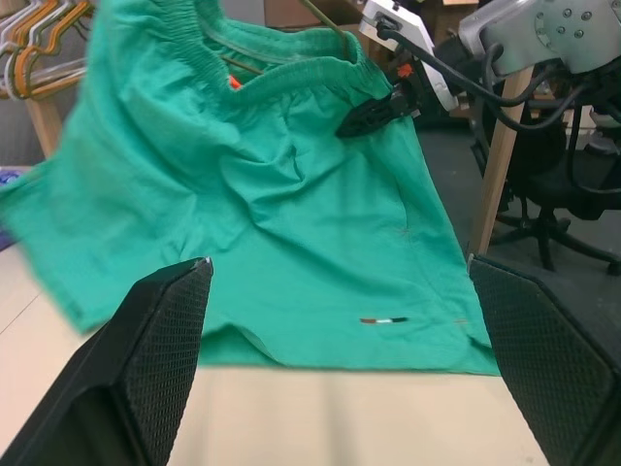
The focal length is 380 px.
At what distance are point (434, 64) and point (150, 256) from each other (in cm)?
28.2

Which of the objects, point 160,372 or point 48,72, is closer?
point 160,372

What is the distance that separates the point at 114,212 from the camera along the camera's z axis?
348 mm

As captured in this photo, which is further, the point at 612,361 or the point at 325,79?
the point at 325,79

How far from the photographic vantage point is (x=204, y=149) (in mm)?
351

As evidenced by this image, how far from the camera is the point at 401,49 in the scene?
0.31 metres

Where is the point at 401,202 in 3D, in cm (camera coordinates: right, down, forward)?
(8.9, -3.1, 36.8)

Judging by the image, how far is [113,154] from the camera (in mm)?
334

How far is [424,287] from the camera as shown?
314mm

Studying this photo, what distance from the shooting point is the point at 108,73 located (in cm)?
32.5

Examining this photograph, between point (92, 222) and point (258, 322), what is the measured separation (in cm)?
19.3

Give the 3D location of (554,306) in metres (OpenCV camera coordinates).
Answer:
(0.045, 0.013, 0.069)

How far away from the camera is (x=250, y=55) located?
36.2 centimetres

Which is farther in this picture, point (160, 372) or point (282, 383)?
point (282, 383)

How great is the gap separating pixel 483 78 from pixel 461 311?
19.0 centimetres

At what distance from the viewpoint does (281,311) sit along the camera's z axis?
29.5cm

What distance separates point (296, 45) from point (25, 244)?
326 millimetres

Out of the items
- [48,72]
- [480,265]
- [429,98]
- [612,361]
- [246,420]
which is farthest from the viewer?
[48,72]

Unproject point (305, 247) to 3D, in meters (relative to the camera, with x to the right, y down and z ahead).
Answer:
(-0.003, 0.011, 0.339)

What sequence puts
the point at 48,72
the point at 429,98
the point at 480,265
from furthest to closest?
1. the point at 48,72
2. the point at 429,98
3. the point at 480,265

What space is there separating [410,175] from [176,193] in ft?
0.72

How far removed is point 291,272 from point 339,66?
0.19 metres

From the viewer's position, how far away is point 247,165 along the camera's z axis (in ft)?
1.18
